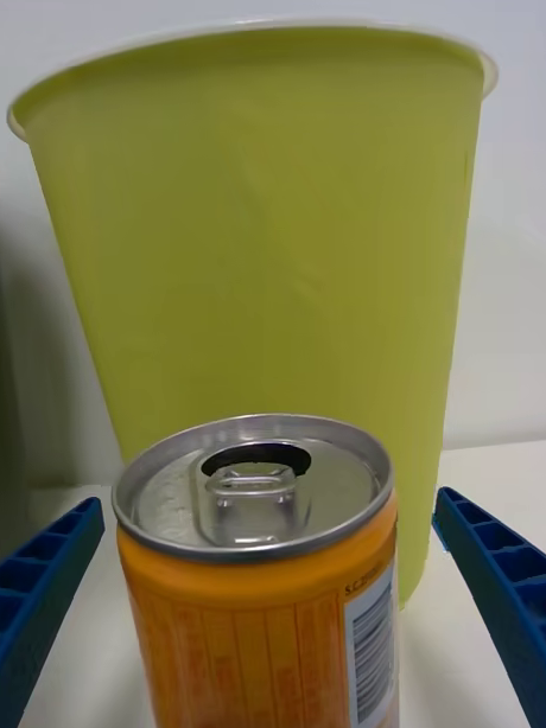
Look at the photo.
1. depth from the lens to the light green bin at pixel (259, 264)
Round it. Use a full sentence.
From the viewpoint of this photo, the light green bin at pixel (259, 264) is 0.15 meters away.
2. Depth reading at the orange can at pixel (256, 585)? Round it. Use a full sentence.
From the look of it, the orange can at pixel (256, 585) is 0.07 meters from the camera.
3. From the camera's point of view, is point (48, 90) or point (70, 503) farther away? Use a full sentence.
When point (70, 503) and point (48, 90) are compared by camera distance, the farther is point (70, 503).
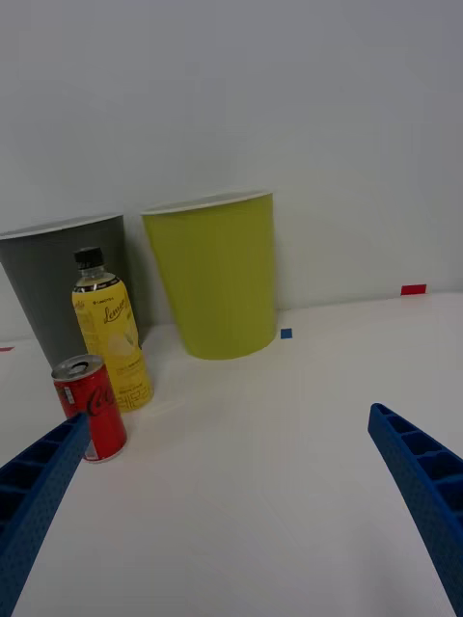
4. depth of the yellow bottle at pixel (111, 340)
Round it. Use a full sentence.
From the viewpoint of this photo, the yellow bottle at pixel (111, 340) is 0.44 meters away.
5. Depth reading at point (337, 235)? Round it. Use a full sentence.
From the look of it, point (337, 235) is 0.67 meters from the camera.
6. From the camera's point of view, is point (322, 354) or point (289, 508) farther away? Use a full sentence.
When point (289, 508) and point (322, 354) are compared by camera distance, the farther is point (322, 354).
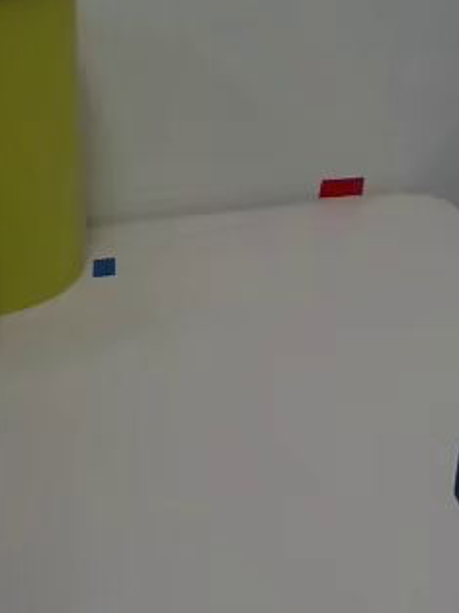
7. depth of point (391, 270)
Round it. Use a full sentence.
From the viewpoint of this photo, point (391, 270) is 0.62 meters away.
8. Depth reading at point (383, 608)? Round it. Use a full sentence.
From the look of it, point (383, 608) is 0.32 meters from the camera.
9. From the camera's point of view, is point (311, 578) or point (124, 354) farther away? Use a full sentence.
When point (124, 354) and point (311, 578) are compared by camera distance, the farther is point (124, 354).
